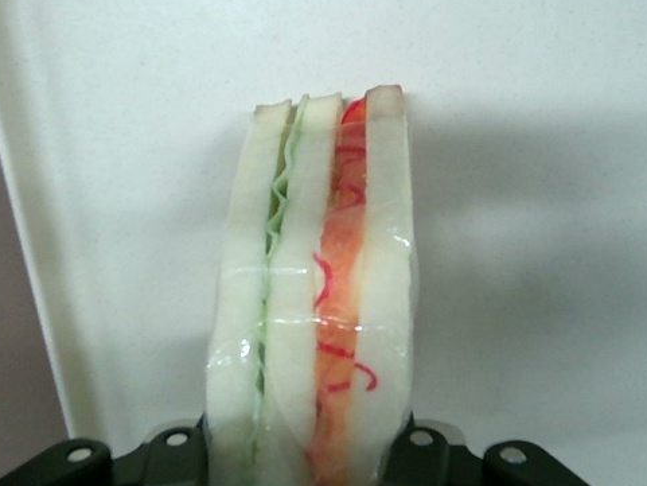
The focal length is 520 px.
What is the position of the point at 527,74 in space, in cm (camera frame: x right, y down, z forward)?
(6.8, -5.6, 16.7)

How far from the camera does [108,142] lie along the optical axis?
0.607ft

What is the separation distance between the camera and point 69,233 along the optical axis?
19.7cm

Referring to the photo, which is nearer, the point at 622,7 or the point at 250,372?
the point at 250,372

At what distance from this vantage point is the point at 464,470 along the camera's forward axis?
0.111 metres

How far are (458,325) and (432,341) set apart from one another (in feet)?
0.038

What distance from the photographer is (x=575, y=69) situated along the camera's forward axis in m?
0.165

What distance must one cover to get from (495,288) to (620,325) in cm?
5.1

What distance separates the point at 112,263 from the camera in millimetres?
199

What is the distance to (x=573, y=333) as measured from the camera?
193 millimetres

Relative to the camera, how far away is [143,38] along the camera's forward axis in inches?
6.80

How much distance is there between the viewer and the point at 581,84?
16.6 centimetres

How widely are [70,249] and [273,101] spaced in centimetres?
9.5

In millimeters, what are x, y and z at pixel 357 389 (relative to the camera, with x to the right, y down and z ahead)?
(7, 30, 107)

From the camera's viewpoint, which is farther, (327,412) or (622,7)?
(622,7)

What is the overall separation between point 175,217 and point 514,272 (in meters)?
0.125

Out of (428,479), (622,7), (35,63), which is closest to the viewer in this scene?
(428,479)

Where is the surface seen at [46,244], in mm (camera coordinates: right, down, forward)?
(-101, 0, 198)

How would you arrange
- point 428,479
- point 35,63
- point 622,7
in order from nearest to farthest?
point 428,479 < point 622,7 < point 35,63

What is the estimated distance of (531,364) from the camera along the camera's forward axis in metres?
0.198

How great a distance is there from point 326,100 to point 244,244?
0.199 feet

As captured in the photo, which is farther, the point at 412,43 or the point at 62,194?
the point at 62,194

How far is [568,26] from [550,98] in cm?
2.3
